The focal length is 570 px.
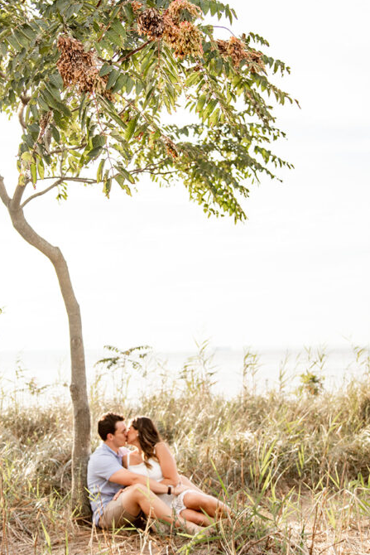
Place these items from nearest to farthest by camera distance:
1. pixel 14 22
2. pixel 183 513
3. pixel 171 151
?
pixel 171 151 → pixel 14 22 → pixel 183 513

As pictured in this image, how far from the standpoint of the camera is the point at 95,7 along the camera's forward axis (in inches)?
117

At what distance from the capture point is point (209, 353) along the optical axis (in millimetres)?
6899

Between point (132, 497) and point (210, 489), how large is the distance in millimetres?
1279

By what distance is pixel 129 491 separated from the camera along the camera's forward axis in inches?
165

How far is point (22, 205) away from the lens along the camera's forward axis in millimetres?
4713

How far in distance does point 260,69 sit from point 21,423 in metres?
5.35

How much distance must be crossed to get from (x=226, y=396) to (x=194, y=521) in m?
3.59

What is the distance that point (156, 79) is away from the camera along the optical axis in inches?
88.0

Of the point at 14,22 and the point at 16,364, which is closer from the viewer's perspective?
the point at 14,22

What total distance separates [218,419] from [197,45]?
4.86 meters

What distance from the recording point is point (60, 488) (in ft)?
17.1

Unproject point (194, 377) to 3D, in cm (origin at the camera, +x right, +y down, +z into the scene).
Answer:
(11, 120, 696)

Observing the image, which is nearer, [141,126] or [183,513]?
[141,126]

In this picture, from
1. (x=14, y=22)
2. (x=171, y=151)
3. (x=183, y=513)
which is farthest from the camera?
(x=183, y=513)

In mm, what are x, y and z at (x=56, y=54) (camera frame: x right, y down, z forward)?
(-608, -1058, 2589)

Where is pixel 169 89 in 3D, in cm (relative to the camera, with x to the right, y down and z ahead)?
(-6, -75, 222)

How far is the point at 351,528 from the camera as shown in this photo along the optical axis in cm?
416

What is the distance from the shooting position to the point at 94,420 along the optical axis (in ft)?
21.5

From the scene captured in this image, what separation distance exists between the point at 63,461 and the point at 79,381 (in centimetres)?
127

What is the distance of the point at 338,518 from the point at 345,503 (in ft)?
1.66

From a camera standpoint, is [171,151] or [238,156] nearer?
[171,151]

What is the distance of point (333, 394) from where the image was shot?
7.43 meters
